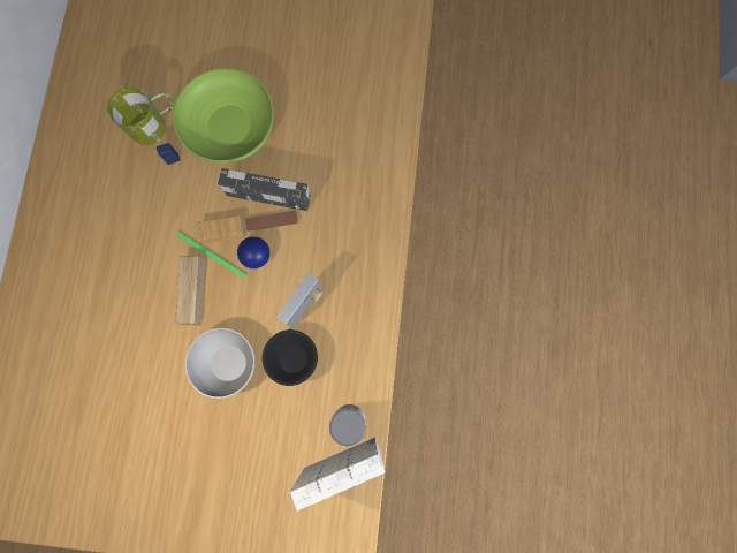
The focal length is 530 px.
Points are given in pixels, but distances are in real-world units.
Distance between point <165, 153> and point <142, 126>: 0.068 m
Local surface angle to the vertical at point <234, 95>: 67 deg
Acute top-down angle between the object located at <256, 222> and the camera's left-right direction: 10 deg
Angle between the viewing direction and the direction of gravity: 10 deg
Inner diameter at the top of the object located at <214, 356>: 0.127 m
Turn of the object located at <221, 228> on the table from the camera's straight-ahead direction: 77 deg
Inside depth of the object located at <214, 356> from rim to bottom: 0.066 m
